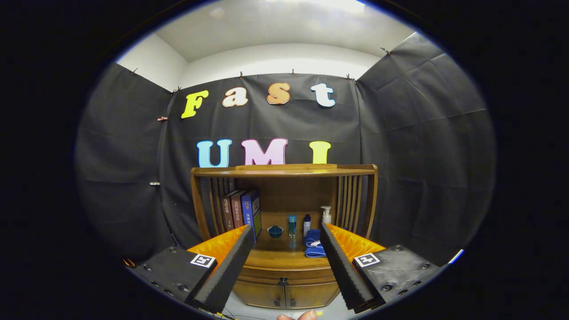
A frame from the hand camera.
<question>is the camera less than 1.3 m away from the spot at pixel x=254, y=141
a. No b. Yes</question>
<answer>b.</answer>
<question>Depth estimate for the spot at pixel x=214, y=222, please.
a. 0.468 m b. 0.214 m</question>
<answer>a.</answer>
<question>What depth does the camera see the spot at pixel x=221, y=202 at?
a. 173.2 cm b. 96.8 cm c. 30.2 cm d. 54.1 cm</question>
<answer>d.</answer>
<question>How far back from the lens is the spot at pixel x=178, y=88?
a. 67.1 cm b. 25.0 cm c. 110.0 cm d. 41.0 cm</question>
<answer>c.</answer>
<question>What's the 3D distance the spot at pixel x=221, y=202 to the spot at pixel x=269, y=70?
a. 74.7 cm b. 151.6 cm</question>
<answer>b.</answer>
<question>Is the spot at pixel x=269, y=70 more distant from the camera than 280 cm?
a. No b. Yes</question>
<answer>a.</answer>
